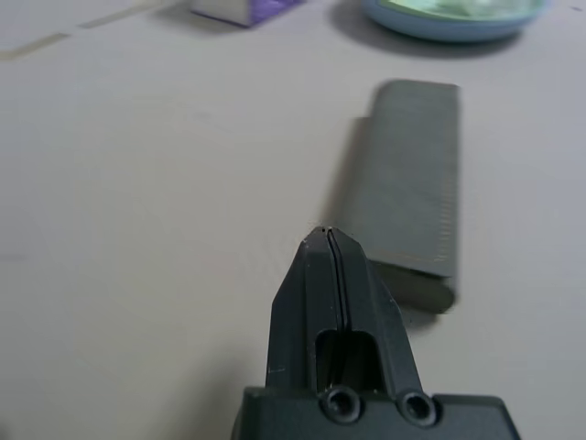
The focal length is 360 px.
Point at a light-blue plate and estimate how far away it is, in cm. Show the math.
Pixel: (417, 23)
Edges: (376, 21), (531, 21)
Span in the image = 531 - 376 = 155 px
Actual span ≈ 15.1 cm
Depth = focal length · actual span / span in the image = 360 · 15.1 / 155 = 35.1 cm
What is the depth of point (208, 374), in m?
0.16
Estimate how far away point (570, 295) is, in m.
0.19
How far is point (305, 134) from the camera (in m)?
0.27
